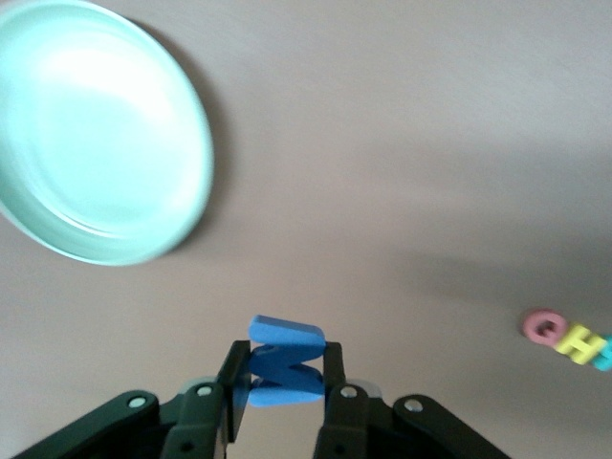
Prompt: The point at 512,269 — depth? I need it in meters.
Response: 0.316 meters, roughly.

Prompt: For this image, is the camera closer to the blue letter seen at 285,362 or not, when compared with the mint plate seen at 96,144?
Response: yes

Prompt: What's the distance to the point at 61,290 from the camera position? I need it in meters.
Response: Maybe 0.364 meters.

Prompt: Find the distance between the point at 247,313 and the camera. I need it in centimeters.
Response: Roughly 35.4 centimeters.

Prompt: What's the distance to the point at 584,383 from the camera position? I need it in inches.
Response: 13.8 inches, roughly.

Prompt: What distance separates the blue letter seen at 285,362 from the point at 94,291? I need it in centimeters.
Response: Approximately 29.4 centimeters.

